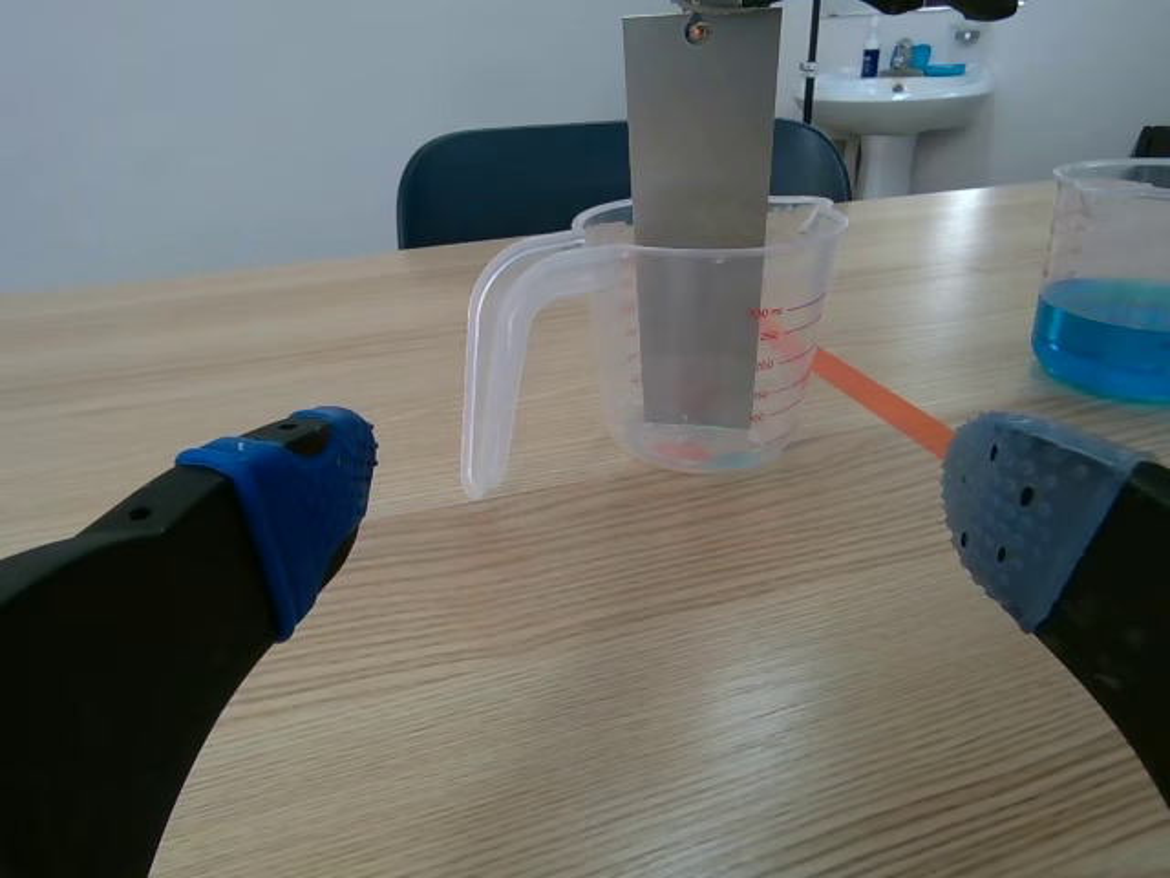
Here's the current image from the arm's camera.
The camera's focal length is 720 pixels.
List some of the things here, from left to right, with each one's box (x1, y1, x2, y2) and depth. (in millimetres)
dark blue chair: [399, 119, 852, 249]; 641 mm
clear plastic measuring cup: [463, 198, 848, 499]; 232 mm
metal plate: [625, 9, 782, 428]; 227 mm
white pedestal sink: [814, 71, 993, 199]; 1705 mm
orange strip: [814, 349, 954, 459]; 294 mm
blue soap bottle: [861, 16, 881, 79]; 1741 mm
metal faucet: [879, 38, 923, 77]; 1749 mm
beaker with blue liquid: [1033, 159, 1170, 401]; 293 mm

